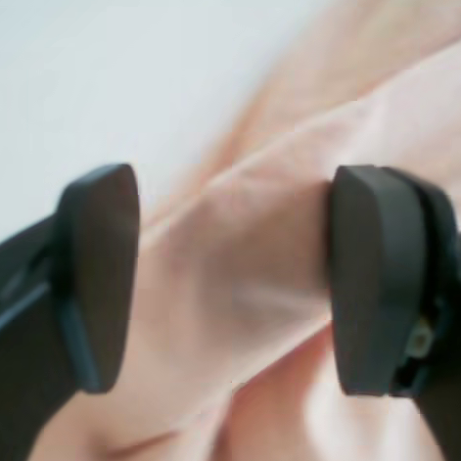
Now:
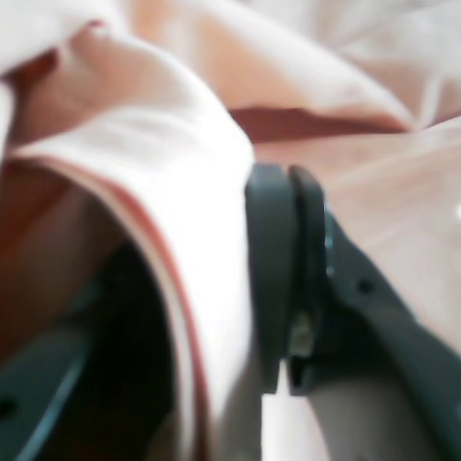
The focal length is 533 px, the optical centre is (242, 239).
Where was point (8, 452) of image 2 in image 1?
on the gripper
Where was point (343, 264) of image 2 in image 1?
on the gripper
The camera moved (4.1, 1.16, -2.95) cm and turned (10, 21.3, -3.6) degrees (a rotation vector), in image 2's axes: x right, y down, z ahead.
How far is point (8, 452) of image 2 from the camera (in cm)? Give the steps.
Match in image 1: it moves with the camera, so can't triangulate
Depth by eye ≈ 5.7 cm
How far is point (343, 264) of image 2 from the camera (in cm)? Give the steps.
Match in image 1: it moves with the camera, so can't triangulate
Depth by eye ≈ 9.2 cm
